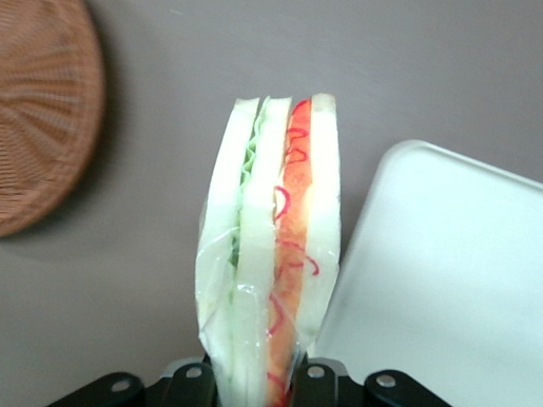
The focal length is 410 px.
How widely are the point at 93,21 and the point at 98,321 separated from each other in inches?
12.31

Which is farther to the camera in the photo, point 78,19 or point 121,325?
point 121,325

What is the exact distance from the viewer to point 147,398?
0.110 metres

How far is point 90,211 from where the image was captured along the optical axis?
1.446 ft

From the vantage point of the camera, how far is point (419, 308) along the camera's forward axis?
399 mm

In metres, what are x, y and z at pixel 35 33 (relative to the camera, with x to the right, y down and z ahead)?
(-0.231, -0.167, 0.413)

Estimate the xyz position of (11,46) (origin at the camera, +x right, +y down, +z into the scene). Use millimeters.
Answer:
(-257, -155, 418)

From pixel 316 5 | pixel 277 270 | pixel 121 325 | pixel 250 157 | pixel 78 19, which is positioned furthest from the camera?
pixel 121 325

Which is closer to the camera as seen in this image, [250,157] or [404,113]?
[250,157]

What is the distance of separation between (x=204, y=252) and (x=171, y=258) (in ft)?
0.996

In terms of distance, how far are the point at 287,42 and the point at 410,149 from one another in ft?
0.514

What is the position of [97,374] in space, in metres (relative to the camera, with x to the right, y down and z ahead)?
(-0.194, 0.191, 0.462)

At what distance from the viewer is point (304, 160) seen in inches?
6.34

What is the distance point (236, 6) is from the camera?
0.398m

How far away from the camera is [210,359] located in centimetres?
12.6

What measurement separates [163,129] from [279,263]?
318 millimetres

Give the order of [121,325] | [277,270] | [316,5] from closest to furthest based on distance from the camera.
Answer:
[277,270], [316,5], [121,325]

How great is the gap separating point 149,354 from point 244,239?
365 millimetres

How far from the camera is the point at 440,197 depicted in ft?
1.266

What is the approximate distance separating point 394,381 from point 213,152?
1.104ft

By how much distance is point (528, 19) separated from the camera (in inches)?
14.22

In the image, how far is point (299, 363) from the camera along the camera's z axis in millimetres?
123

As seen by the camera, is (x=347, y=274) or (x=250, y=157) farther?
(x=347, y=274)
